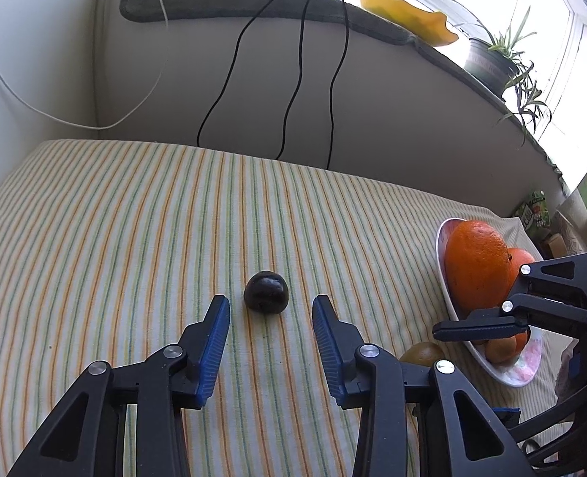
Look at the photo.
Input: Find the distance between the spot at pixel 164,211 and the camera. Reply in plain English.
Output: Roughly 0.163 metres.
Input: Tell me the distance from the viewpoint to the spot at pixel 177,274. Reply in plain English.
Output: I'd estimate 0.139 metres.
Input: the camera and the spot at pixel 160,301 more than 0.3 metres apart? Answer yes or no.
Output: No
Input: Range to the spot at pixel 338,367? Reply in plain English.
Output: That's 0.073 metres.
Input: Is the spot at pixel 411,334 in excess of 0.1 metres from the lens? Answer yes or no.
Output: Yes
